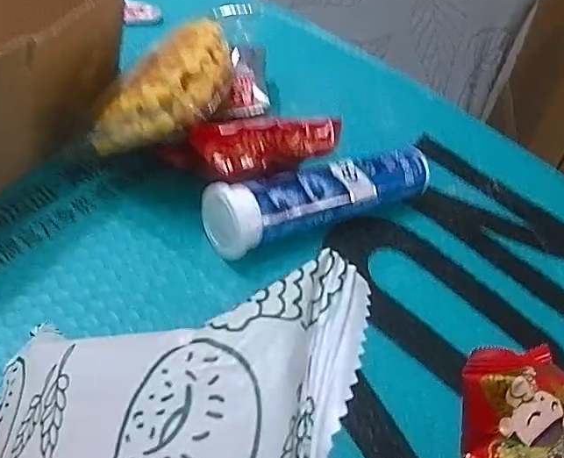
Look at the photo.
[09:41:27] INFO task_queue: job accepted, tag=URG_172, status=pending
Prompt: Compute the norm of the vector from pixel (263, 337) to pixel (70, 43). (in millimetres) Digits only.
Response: 204

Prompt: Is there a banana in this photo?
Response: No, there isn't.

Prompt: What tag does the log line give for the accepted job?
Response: The tag is URG_172.

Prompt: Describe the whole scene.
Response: Several packaged items, including a blue tube with a white end, red wrappers and a white packet with line drawings, lie on a teal surface with black printing. A yellow, bumpy item in clear wrapping sits near the back. Part of a brown box shows at the upper left.

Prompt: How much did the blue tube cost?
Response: Can't tell from the photo.

